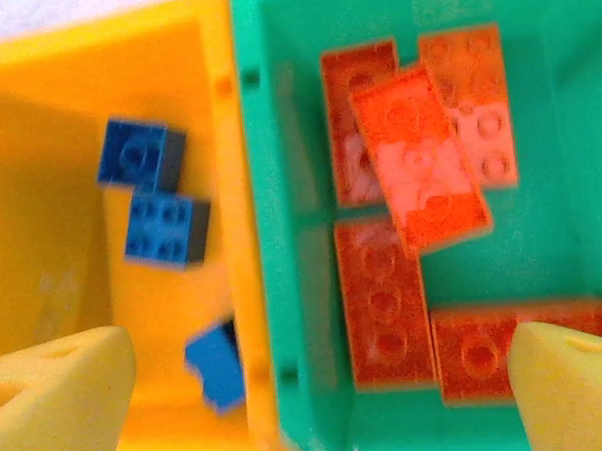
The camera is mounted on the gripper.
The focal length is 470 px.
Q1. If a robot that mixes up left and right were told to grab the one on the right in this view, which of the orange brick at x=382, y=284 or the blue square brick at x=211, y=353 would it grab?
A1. the blue square brick

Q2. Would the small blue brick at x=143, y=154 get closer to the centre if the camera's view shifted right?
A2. no

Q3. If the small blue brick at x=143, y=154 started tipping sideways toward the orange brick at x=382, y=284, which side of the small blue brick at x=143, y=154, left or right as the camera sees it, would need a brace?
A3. right

